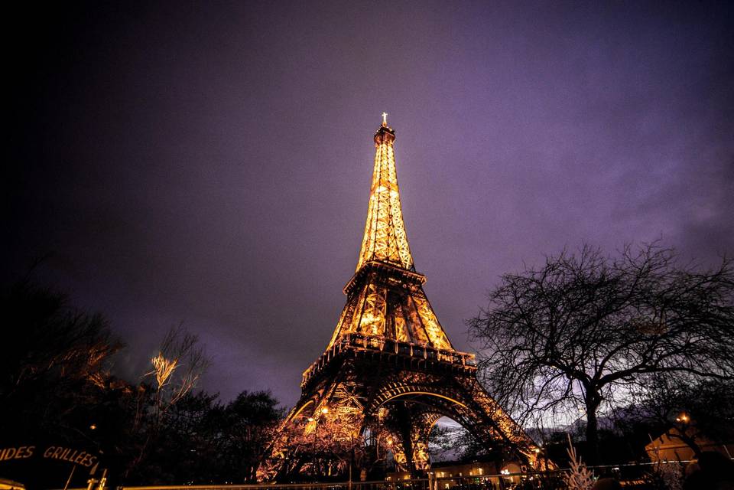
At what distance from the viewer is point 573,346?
21.3ft

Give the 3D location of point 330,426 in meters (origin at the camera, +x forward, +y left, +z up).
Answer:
(18.45, 2.03, -10.14)

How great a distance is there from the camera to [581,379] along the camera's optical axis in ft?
21.5

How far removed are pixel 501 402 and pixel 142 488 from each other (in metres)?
7.01

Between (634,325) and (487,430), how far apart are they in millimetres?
15167

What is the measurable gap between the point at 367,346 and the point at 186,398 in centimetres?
2219

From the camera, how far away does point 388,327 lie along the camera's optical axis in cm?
2906

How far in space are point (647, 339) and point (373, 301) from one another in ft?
65.9

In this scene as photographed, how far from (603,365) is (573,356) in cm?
59

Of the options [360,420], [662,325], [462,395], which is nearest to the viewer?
[662,325]

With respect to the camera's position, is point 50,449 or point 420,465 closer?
point 50,449

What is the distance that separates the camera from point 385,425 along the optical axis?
91.2 ft

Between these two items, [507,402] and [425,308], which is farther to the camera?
[425,308]

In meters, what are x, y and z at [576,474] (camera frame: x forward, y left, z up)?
(6.15, -3.90, -4.26)

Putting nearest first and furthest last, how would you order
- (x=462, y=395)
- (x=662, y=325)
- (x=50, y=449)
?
(x=50, y=449) → (x=662, y=325) → (x=462, y=395)

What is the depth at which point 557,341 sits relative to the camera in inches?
264

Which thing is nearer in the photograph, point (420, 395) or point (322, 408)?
point (322, 408)

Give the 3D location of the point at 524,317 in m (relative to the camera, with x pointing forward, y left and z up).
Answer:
(7.16, -3.42, -1.57)

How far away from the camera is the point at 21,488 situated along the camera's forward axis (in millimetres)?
6086

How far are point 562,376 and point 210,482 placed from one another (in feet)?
74.6

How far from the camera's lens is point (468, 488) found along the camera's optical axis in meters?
8.29

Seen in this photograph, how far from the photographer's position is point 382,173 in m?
36.5

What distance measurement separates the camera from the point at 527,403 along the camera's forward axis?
720cm
